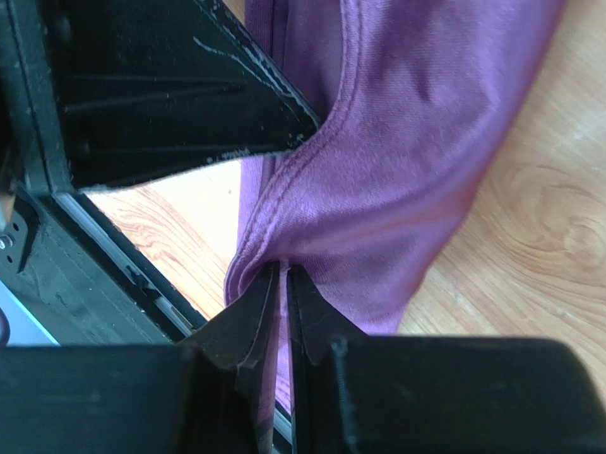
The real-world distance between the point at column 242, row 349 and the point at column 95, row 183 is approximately 6.0 cm.
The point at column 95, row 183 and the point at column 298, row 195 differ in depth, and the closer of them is the point at column 95, row 183.
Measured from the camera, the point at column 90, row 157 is 10.3 cm away.
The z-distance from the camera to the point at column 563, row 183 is 12.4 cm.
